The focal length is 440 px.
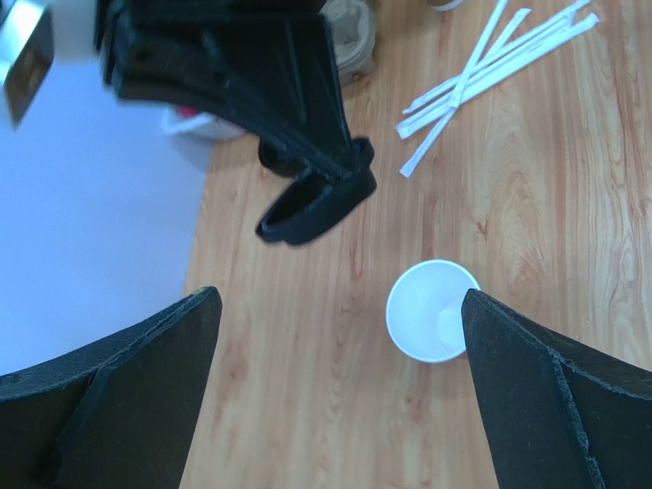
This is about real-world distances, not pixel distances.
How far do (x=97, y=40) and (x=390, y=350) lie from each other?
1.287 feet

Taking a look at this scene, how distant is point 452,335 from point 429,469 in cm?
15.5

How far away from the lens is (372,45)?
0.587 metres

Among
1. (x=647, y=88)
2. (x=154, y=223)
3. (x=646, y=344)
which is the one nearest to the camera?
(x=646, y=344)

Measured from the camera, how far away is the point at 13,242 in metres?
0.558

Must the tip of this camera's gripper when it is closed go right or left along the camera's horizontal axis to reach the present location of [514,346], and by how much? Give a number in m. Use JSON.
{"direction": "right", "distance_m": 0.040}

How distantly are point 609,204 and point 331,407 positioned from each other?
0.360 meters

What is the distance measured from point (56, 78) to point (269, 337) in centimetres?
46.0

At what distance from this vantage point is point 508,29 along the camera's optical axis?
20.33 inches

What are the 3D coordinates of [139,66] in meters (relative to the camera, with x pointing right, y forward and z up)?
(-0.082, 0.196, 0.078)

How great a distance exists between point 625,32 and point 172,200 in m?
0.658

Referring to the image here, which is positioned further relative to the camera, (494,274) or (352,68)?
(352,68)

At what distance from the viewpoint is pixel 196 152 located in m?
0.797

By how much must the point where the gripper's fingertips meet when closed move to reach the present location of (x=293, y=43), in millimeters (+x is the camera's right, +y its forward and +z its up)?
(-22, 76, 122)

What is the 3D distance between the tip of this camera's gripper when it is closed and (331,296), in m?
0.410

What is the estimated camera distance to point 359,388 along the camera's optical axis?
49.4cm

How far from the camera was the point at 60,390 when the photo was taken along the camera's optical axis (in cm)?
6.9

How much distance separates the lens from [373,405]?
47.7cm

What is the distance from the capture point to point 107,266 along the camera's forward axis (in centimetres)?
65.0

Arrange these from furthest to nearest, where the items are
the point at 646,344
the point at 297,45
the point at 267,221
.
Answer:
the point at 646,344
the point at 267,221
the point at 297,45

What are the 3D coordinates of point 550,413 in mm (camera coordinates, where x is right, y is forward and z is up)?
(45, 86, -34)

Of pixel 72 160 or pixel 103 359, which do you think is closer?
pixel 103 359

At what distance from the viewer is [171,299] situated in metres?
0.727

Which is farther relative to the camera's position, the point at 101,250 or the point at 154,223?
the point at 154,223

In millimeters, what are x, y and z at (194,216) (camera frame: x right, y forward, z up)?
(-229, 781, 49)

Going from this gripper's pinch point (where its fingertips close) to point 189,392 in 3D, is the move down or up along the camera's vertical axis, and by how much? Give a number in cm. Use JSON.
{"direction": "down", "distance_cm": 2.0}

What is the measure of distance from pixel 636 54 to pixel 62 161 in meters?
0.699
